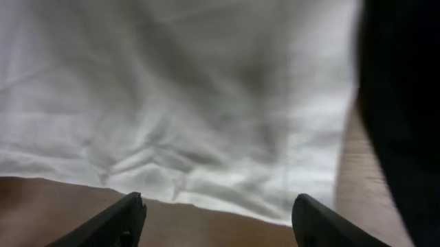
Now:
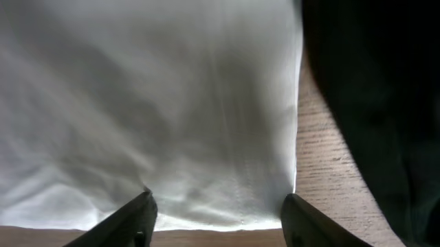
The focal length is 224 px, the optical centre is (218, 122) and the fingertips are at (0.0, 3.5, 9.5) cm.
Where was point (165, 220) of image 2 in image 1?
[222, 205]
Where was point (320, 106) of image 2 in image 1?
[362, 134]
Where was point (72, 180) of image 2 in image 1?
[163, 161]
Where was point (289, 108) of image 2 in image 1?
[335, 131]
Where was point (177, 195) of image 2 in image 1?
[238, 186]
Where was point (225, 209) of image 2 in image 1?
[273, 203]
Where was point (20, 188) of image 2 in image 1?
[125, 162]
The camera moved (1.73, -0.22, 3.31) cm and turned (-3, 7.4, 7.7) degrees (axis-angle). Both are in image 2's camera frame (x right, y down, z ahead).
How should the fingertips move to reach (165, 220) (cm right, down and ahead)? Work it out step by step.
Match in image 1: (222, 205)
Lens distortion: small
Corrected for the turn = (222, 205) rotated by (3, -7.4, -7.7) degrees = (203, 193)
Shift in x = 203 - 165 = 38 px
Pixels from centre = 203 - 218 = -15 px
Depth = (focal length * move right - pixels from centre * move ahead) / shift = (224 * 1.73 - (-15) * 3.31) / 38 = (387.52 - (-49.65)) / 38 = 437.17 / 38 = 11.5 cm
Right of the camera = (x - centre x) * depth / focal length = (165 - 218) * 11.5 / 224 = -2.7 cm
Down from the camera = (y - centre y) * depth / focal length = (220 - 122) * 11.5 / 224 = 5.0 cm
From the fingertips = (right, down, depth) - fingertips = (-2.7, 5.0, 11.5) - (0.0, 3.5, 9.5) = (-2.7, 1.5, 2.0) cm
Between the fingers? no
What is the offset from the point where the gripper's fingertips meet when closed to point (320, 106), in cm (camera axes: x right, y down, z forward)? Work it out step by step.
Match in image 1: (362, 134)
Lens distortion: small
Corrected for the turn = (362, 134) rotated by (3, -7.4, -7.7) degrees = (324, 106)
Shift in x = 324 - 320 = 4 px, too small to triangulate
Depth by eye: about 7.8 cm
Right of the camera = (x - centre x) * depth / focal length = (320 - 218) * 7.8 / 224 = 3.6 cm
Down from the camera = (y - centre y) * depth / focal length = (106 - 122) * 7.8 / 224 = -0.6 cm
From the fingertips = (right, down, depth) - fingertips = (3.6, -0.6, 7.8) - (0.0, 3.5, 9.5) = (3.6, -4.1, -1.7) cm
Between the fingers? no
